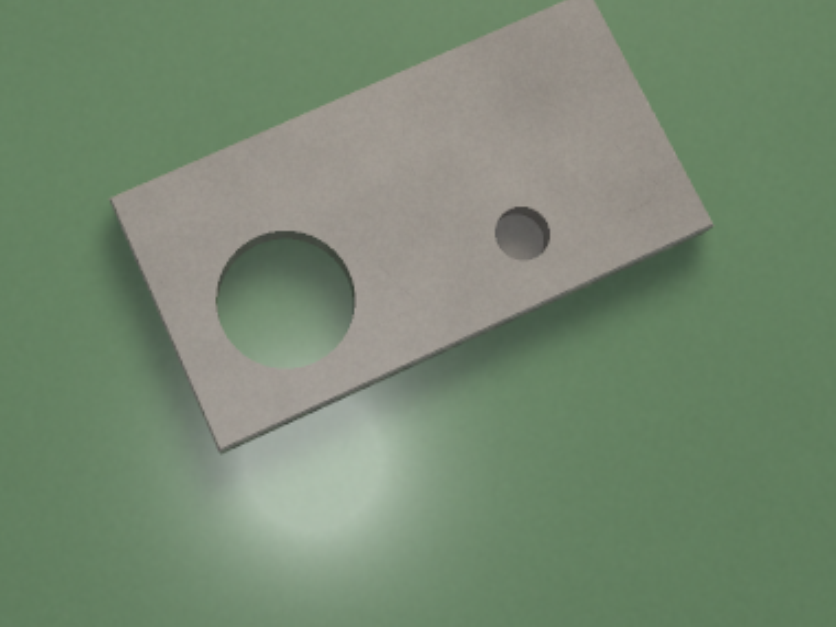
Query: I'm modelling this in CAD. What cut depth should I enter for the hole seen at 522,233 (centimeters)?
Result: around 0.7 cm
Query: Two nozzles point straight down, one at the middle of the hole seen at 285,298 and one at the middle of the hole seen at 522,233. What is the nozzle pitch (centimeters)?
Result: around 4.8 cm
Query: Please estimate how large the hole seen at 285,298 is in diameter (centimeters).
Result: around 2.7 cm
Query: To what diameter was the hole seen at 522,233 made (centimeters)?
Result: around 1.1 cm
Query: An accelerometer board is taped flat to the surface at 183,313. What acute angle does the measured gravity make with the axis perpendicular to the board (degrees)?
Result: around 0°
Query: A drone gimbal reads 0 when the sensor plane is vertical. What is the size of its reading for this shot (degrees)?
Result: around 80°
